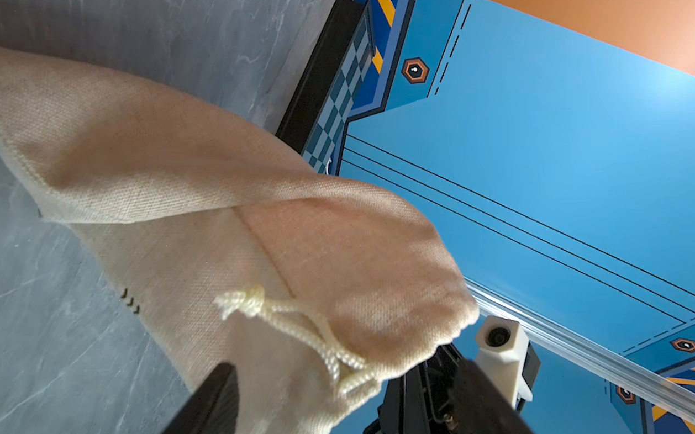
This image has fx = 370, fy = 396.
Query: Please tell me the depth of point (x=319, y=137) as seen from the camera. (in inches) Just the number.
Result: 19.3
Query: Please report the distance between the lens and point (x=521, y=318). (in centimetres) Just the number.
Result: 89.5
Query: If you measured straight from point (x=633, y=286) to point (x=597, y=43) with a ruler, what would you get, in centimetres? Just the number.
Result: 48.0
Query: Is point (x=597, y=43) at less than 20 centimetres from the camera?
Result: No
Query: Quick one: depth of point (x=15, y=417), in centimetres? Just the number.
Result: 25.5
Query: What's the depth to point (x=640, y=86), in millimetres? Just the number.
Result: 472
